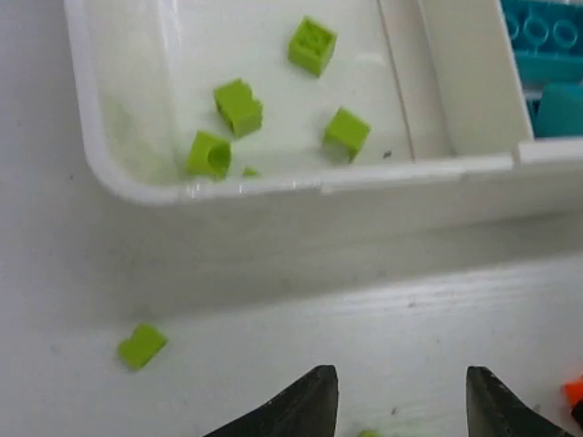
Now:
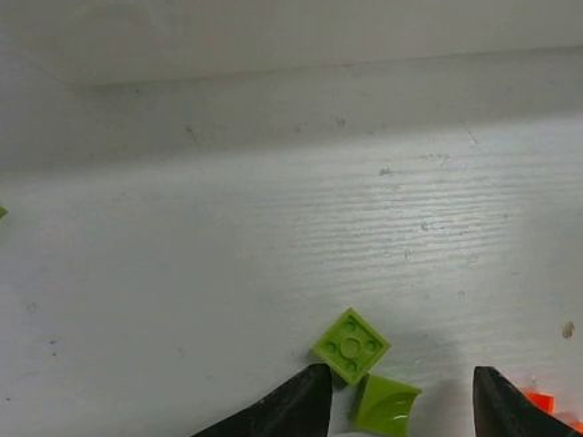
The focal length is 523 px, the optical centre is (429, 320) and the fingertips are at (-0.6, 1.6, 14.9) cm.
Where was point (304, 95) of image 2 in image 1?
[358, 256]
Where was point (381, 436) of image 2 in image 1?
out of view
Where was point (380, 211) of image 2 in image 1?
[409, 332]
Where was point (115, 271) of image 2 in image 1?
[236, 377]
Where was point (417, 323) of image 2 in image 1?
[436, 407]
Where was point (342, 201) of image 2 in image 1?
[384, 326]
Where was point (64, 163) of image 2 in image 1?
[204, 307]
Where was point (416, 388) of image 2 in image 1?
out of view
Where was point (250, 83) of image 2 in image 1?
[323, 250]
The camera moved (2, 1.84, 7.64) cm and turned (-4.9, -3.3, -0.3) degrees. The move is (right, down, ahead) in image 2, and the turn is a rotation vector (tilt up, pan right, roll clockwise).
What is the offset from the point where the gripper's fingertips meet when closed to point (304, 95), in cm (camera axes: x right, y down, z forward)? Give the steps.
Same point in image 1: (358, 256)
Lens distortion: small
Corrected for the turn = (358, 256) rotated by (4.9, 3.3, 0.3) degrees = (388, 210)
Shift in y = 210 - 95 = 115 px
Pixels from centre = 210 - 320 = -110 px
Depth = (focal length * move down - pixels from centre * move ahead) / shift = (523 * 1.84 - (-110) * 7.64) / 115 = (962.32 - (-840.4)) / 115 = 1802.72 / 115 = 15.7 cm
Right of the camera = (x - centre x) * depth / focal length = (304 - 429) * 15.7 / 523 = -3.8 cm
Down from the camera = (y - centre y) * depth / focal length = (95 - 320) * 15.7 / 523 = -6.8 cm
From the fingertips = (right, down, depth) - fingertips = (-3.8, -6.8, 15.7) - (-0.6, 1.6, 14.9) = (-3.2, -8.4, 0.8) cm
If I closed now, would that point be between the fingertips? no
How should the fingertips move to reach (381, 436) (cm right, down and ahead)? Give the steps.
Same point in image 1: out of view, so can't triangulate
Depth by eye ~ 15.7 cm
Right of the camera = (x - centre x) * depth / focal length = (381 - 429) * 15.7 / 523 = -1.4 cm
Down from the camera = (y - centre y) * depth / focal length = (436 - 320) * 15.7 / 523 = 3.5 cm
From the fingertips = (right, down, depth) - fingertips = (-1.4, 3.5, 15.7) - (-0.6, 1.6, 14.9) = (-0.8, 1.9, 0.8) cm
If I closed now, would that point be between the fingertips? maybe
